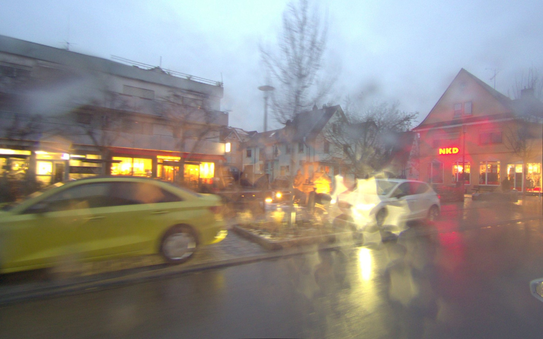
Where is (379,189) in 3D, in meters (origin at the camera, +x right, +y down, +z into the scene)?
(3.80, 0.62, 9.99)

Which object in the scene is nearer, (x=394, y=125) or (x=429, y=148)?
(x=394, y=125)

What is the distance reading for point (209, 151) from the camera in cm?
2647

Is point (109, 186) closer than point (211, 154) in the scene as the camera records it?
Yes

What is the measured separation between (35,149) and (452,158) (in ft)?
126

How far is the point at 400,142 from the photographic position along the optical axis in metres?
16.5

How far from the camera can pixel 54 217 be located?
153 inches

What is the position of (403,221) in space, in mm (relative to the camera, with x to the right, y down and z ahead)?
(4058, 1486, 8691)

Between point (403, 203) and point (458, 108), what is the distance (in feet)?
94.8

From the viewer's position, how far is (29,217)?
376cm

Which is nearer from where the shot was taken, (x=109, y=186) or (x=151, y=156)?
(x=109, y=186)

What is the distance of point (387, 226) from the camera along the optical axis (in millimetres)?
8238

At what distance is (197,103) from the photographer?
915 centimetres

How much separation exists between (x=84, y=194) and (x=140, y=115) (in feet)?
71.8

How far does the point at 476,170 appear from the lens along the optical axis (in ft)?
95.7

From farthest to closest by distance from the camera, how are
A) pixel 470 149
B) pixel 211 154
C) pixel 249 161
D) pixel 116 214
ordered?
pixel 249 161 → pixel 470 149 → pixel 211 154 → pixel 116 214

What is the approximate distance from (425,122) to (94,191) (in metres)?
36.1

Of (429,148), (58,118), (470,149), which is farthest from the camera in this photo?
(429,148)

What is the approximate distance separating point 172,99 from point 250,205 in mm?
4546

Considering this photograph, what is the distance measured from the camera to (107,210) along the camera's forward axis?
420 centimetres

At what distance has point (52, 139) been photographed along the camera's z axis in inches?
774

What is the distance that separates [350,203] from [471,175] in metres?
28.4

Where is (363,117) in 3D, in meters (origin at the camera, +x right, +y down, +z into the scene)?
(5.20, -2.99, 16.02)
